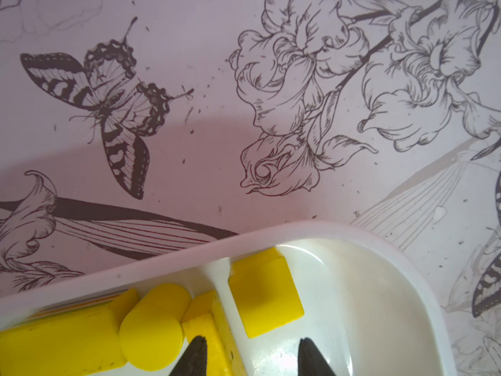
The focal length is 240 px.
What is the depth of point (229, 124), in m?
0.14
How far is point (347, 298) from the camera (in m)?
0.14
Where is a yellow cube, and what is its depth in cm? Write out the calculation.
Position in the image: (262, 285)
Opposite edges: (235, 302), (293, 281)
Size in pixels = √((293 - 235)² + (302 - 281)²) = 62 px
Actual size ≈ 3.0 cm
Distance from the camera = focal length × actual size / size in pixels = 240 × 3.0 / 62 = 11.6 cm
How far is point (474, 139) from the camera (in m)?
0.15
